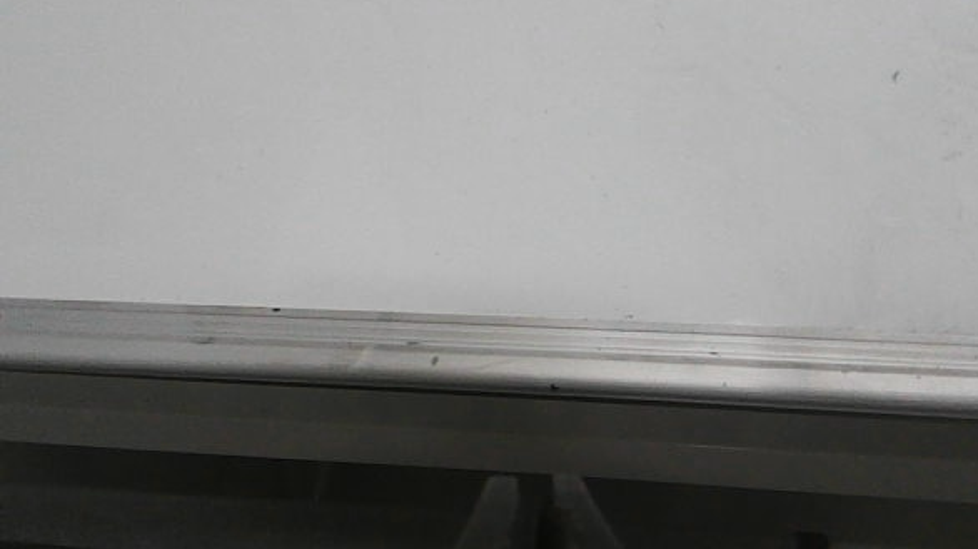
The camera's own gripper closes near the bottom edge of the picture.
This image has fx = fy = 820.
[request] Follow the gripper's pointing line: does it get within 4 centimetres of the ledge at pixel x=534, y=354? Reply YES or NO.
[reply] YES
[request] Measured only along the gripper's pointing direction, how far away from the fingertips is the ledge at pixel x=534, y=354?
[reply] roughly 4.3 inches
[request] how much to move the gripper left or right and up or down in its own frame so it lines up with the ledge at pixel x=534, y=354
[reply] right 0.1 inches and down 0.8 inches
